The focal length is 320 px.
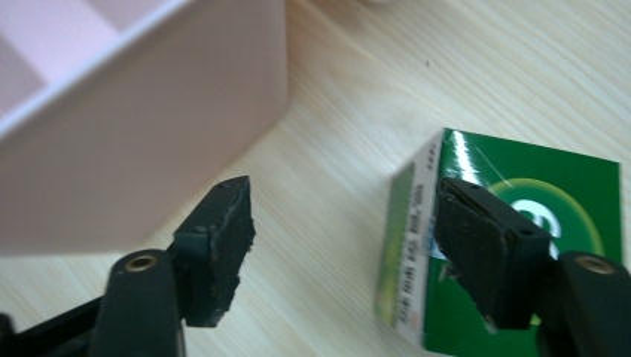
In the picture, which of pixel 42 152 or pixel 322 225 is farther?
pixel 322 225

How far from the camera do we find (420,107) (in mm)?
218

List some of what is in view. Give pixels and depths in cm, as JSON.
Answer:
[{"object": "green carton", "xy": [579, 208], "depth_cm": 12.6}]

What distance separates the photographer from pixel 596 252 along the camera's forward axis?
4.81 inches

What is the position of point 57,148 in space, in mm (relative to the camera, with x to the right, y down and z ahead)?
(-70, -8, 87)

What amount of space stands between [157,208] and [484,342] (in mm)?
159

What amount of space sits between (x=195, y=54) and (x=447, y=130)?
0.098 metres

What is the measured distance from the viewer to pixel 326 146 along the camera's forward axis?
0.209 m

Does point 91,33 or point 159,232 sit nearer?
point 159,232

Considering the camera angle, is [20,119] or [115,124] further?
[115,124]

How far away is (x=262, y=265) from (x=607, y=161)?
17.2 centimetres

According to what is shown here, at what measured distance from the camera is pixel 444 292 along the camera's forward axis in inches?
4.57

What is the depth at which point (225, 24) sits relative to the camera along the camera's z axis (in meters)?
0.102

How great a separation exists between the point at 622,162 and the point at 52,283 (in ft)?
1.187

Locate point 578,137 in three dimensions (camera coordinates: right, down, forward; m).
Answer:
(0.178, -0.027, 0.217)

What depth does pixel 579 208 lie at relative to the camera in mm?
126

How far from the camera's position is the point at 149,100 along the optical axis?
102 mm

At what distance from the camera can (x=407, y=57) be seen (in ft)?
0.744
